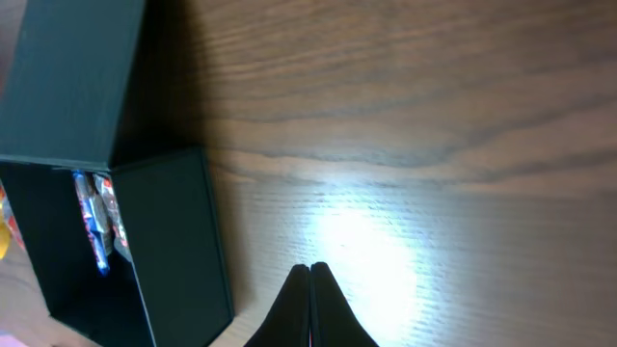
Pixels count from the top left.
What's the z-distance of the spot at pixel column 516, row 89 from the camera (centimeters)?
15.0 cm
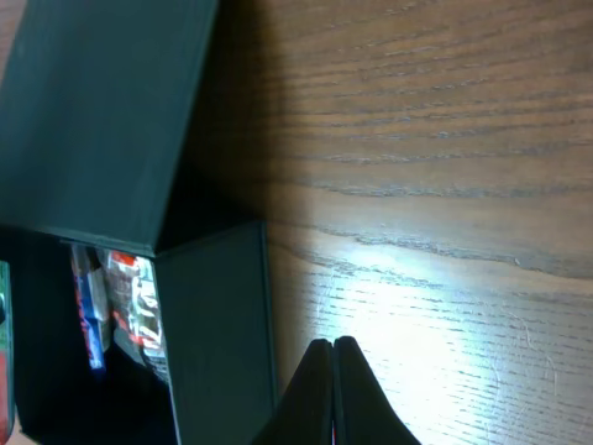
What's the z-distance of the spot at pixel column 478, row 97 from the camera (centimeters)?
16.7 cm
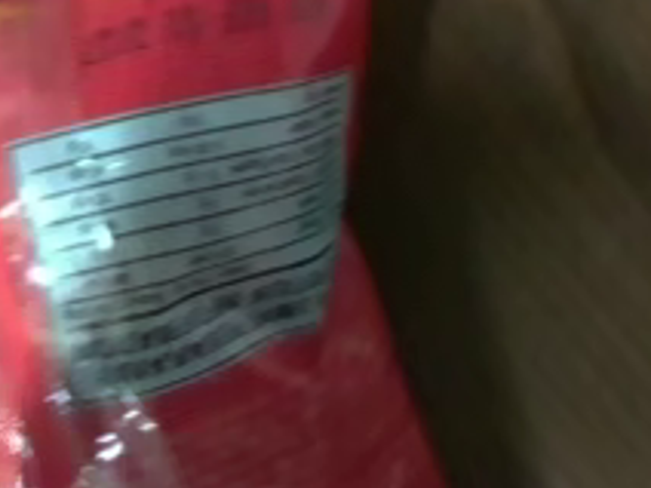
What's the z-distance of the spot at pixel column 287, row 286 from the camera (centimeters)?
11.7 cm
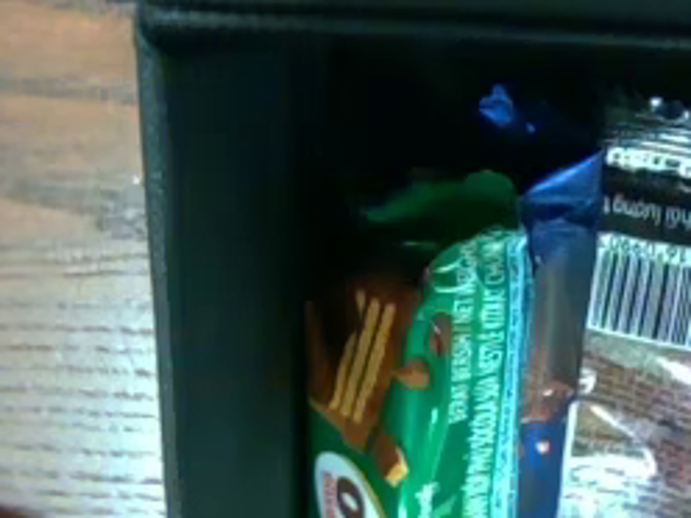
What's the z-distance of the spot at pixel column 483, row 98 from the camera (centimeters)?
12.6 cm
